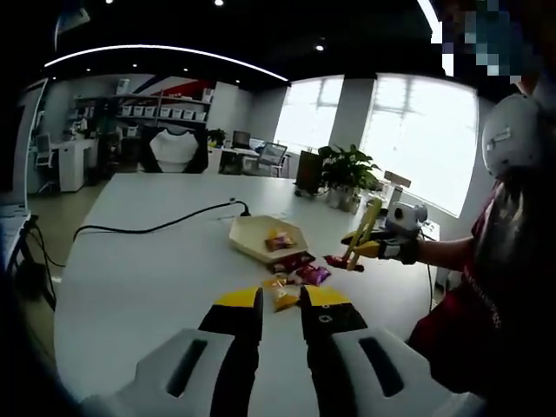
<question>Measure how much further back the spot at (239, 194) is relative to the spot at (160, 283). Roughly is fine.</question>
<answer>57 cm.</answer>
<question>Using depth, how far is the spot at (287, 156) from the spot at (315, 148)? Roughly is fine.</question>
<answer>60 cm.</answer>
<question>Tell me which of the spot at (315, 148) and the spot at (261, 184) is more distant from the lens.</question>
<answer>The spot at (315, 148).</answer>
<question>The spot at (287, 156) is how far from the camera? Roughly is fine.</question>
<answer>354 cm.</answer>
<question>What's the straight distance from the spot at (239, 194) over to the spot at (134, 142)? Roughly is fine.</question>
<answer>75 cm.</answer>
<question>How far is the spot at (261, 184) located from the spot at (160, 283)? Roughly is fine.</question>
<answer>88 cm.</answer>
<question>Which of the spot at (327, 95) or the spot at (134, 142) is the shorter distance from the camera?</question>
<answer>The spot at (134, 142).</answer>
